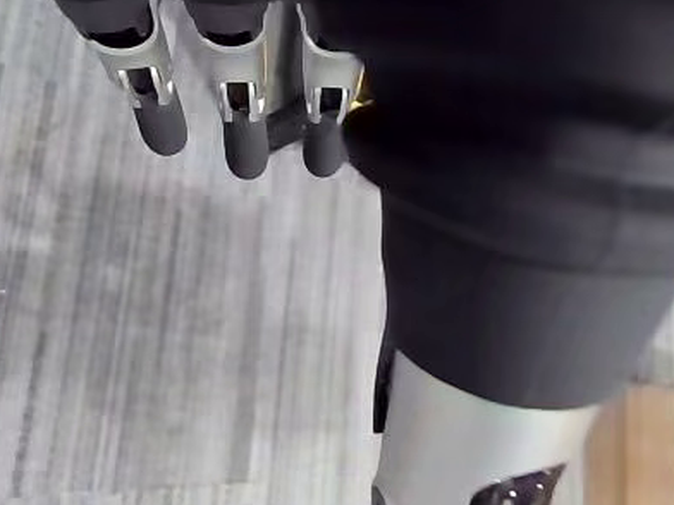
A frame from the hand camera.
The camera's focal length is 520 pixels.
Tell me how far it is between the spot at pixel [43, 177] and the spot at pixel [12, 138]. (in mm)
My estimate is 51 millimetres.
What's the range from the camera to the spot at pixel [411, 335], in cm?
Depth: 8.0 centimetres.
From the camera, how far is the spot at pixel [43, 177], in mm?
Roughly 599 millimetres from the viewpoint.
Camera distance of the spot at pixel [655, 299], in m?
Maybe 0.066 metres.
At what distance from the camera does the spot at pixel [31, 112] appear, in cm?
The camera is 59.6 centimetres from the spot at pixel [31, 112].
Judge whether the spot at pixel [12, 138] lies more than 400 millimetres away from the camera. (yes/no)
yes
